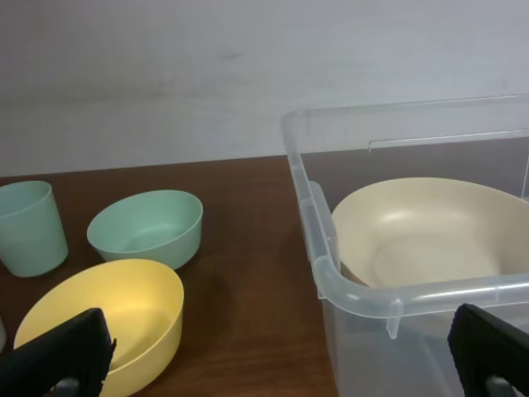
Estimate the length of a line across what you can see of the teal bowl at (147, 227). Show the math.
Real span ≈ 11.4 cm
Edges: (93, 220), (200, 232)
Span in pixels = sqrt((200 - 93)^2 + (232 - 220)^2) = 108 px
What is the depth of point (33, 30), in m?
0.52
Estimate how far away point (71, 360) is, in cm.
7.8
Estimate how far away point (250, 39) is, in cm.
53.4
